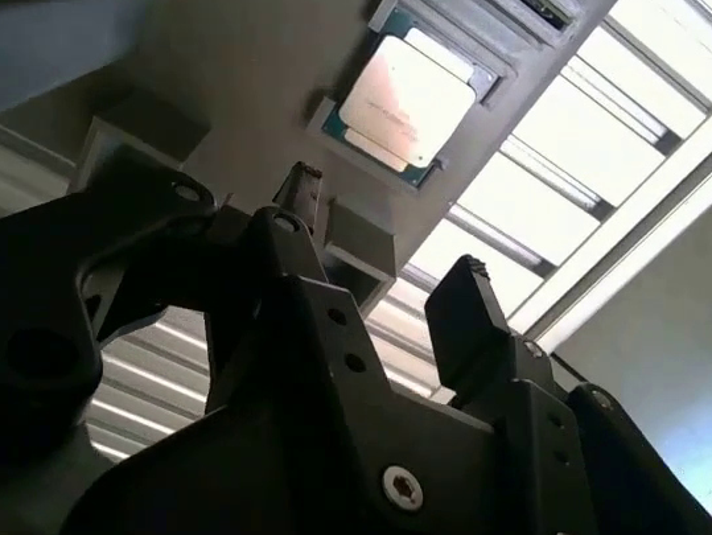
[request] Find out if the spot at (523, 492) is farther than 10 centimetres from the camera
(Y/N)
[reply] N
[request] Of the spot at (205, 28) and the spot at (577, 522), which is a longer way from the camera?
[reply] the spot at (205, 28)
[request] Please report the distance between the lens and the spot at (636, 493). Write numbers in words.
[reply] nine centimetres
